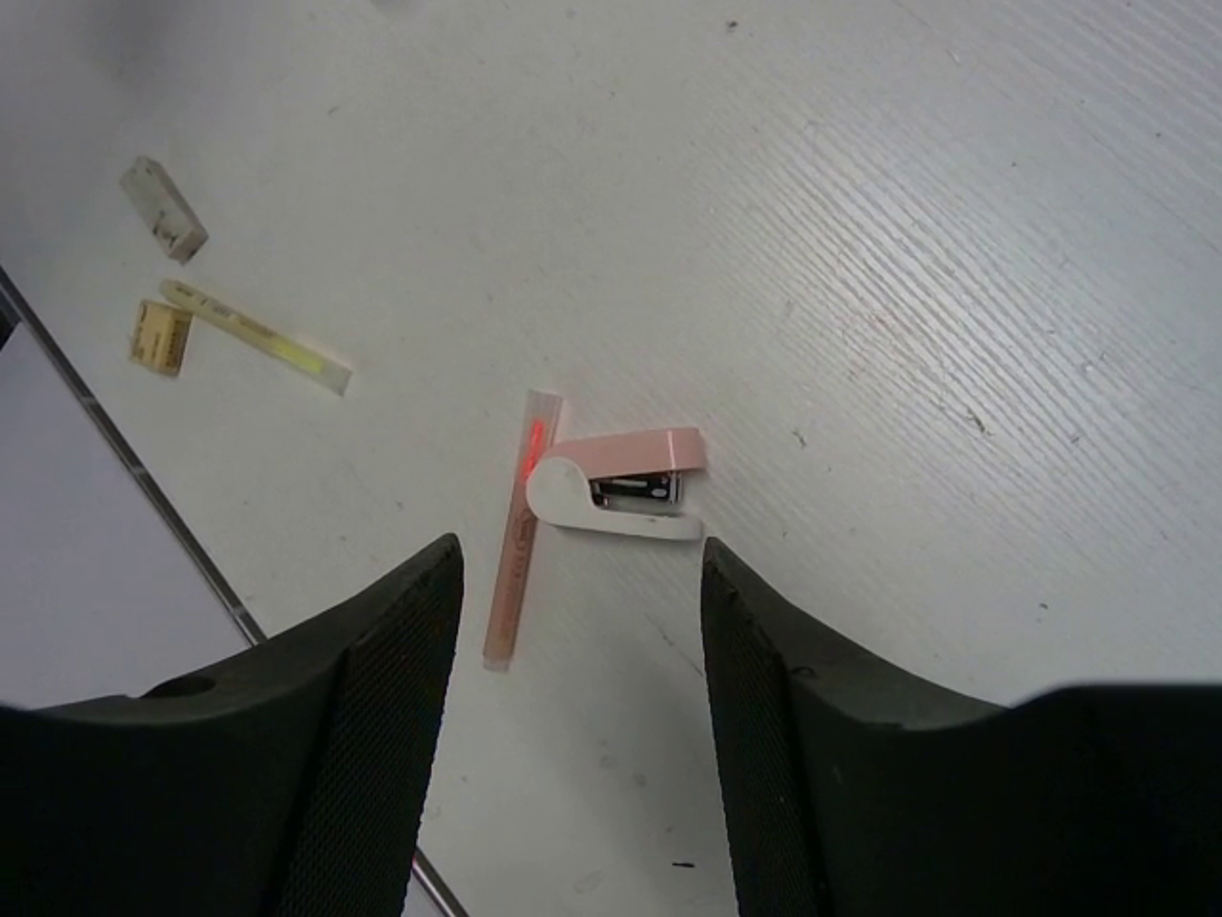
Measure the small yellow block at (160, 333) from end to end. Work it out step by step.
Physical span: about 3.3 cm
Edges: (153, 370), (167, 305)
Apparent span = sqrt((167 - 153)^2 + (370 - 305)^2) = 66 px
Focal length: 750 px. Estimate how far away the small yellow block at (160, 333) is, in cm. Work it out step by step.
Depth = focal length * physical span / apparent span = 750 * 3.3 / 66 = 37.5 cm
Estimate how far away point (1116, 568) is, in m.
0.25
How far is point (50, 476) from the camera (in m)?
0.41
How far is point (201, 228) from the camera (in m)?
0.37
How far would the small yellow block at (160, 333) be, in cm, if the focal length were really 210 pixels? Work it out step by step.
Depth = focal length * physical span / apparent span = 210 * 3.3 / 66 = 10.5 cm
